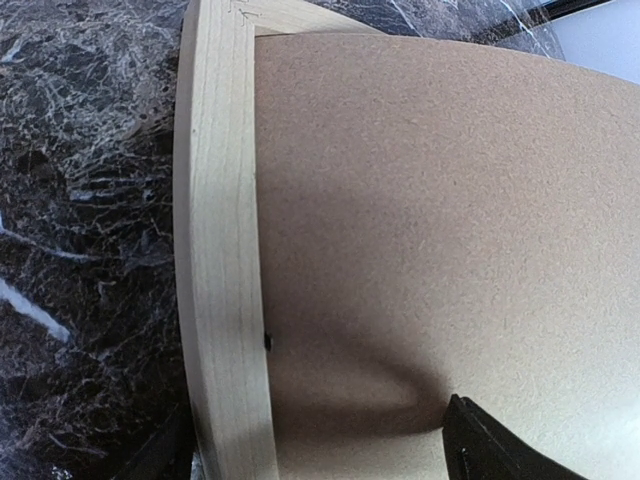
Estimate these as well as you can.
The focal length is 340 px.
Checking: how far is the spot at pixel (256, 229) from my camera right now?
9.7 cm.
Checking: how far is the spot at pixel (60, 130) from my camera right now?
8.1 cm.
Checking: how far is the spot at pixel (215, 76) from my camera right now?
9.1 cm.
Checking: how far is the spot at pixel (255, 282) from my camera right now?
9.5 cm.
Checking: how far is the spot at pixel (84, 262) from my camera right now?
8.5 cm.
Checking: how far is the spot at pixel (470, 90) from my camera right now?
10.2 cm.
